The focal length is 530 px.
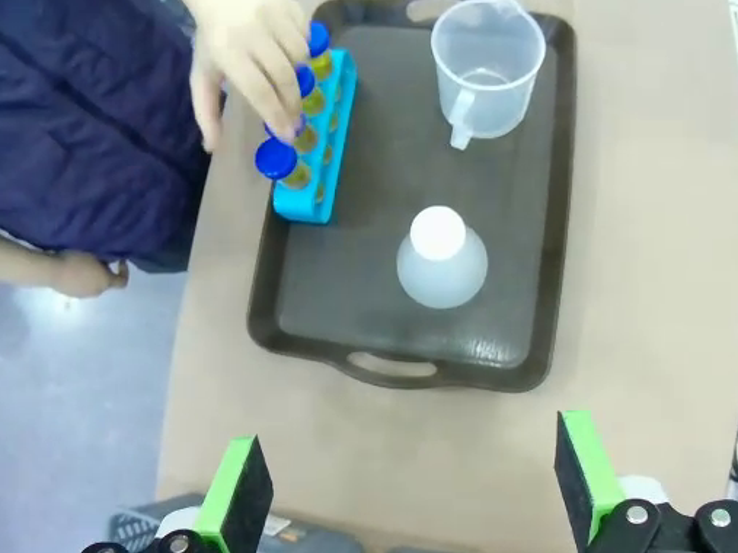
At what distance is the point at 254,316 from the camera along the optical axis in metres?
0.500

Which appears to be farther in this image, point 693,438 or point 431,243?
point 693,438

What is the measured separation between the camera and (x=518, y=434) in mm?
469

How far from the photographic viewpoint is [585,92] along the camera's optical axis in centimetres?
50.7

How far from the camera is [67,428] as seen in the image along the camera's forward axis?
154.4 centimetres

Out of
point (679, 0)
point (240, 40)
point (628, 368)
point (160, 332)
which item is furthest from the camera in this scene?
point (160, 332)

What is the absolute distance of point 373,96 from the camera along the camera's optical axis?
54.0 centimetres

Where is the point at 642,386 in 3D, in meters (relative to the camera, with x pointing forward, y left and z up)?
(0.456, -0.264, -0.104)

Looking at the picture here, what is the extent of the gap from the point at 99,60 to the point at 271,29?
0.823 ft

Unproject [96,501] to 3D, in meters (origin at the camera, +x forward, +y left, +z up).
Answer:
(1.491, 0.909, -0.747)

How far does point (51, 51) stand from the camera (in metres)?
0.418

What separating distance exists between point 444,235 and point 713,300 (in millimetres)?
314

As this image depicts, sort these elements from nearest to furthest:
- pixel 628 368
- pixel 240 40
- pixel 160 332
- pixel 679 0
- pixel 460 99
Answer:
pixel 240 40 → pixel 460 99 → pixel 628 368 → pixel 679 0 → pixel 160 332

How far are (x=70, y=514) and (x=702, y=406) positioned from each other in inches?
73.37

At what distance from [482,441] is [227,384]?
261mm

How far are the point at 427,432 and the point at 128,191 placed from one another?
0.441 m

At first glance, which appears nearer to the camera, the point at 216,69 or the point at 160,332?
the point at 216,69

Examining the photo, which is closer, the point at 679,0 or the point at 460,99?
the point at 460,99

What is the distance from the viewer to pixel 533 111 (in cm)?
50.9

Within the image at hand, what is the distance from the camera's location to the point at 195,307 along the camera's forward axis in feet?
1.771

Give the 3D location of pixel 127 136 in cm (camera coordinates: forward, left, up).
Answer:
(55.3, 27.8, 16.4)

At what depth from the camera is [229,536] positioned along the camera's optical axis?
0.104 m

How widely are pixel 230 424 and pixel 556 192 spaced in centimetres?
39.7
